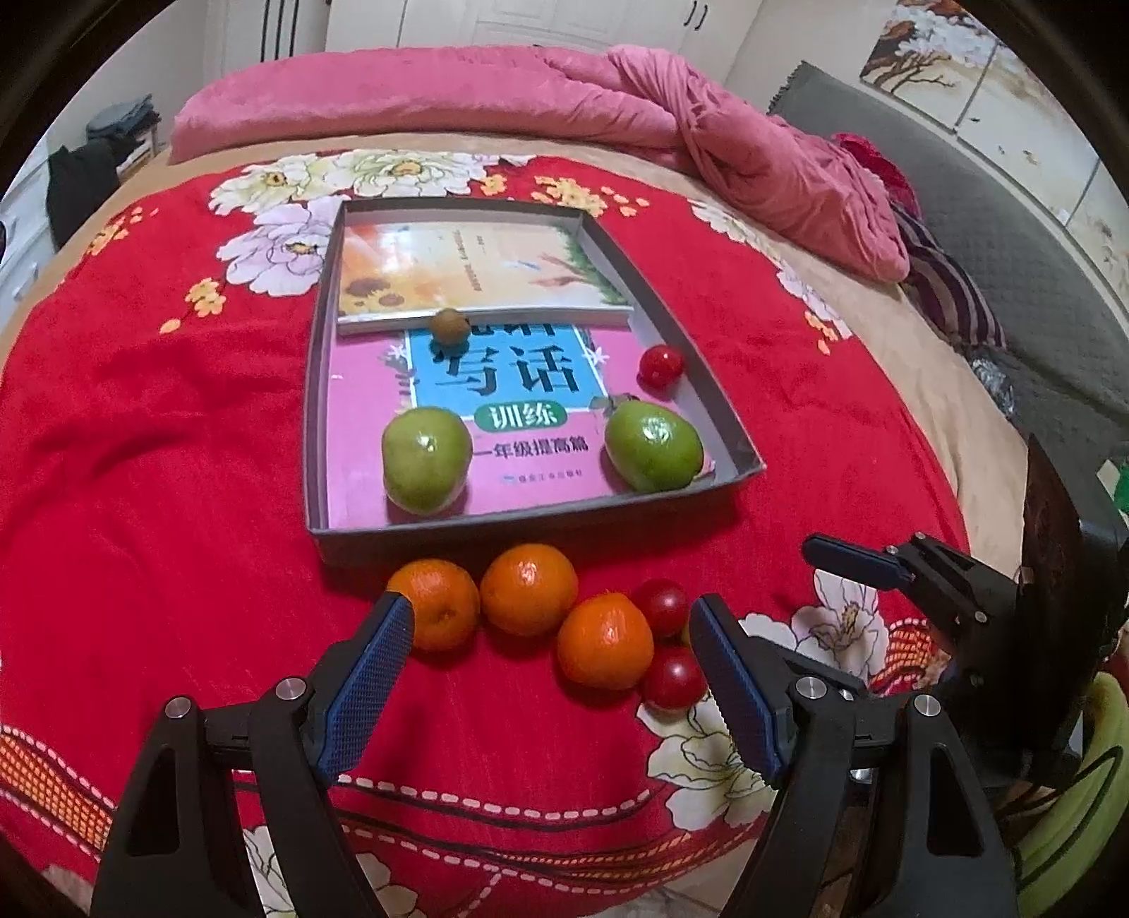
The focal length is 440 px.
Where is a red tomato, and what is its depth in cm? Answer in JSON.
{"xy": [662, 366], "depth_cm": 26.3}
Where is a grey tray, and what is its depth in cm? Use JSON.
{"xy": [537, 523], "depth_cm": 17.7}
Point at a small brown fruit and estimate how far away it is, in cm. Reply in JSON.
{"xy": [450, 327], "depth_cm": 23.3}
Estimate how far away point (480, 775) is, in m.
0.146
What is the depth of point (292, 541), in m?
0.167
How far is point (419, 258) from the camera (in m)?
0.280
